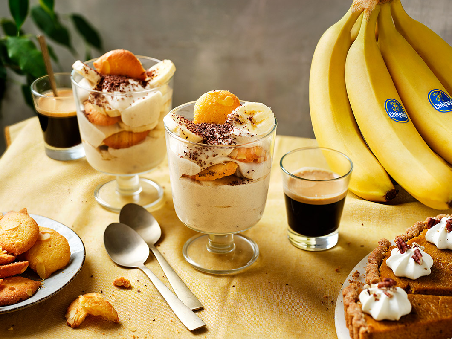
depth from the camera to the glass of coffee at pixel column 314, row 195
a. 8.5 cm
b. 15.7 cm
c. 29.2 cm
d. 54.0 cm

d

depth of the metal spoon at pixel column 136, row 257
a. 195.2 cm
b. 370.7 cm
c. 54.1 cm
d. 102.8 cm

c

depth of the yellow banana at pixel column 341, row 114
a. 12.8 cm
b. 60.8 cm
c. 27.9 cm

b

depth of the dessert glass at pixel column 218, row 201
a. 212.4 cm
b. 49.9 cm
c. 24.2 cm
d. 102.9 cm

b

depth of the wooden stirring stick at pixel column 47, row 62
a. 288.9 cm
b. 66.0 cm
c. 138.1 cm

b

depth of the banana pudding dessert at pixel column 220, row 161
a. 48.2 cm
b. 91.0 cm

a

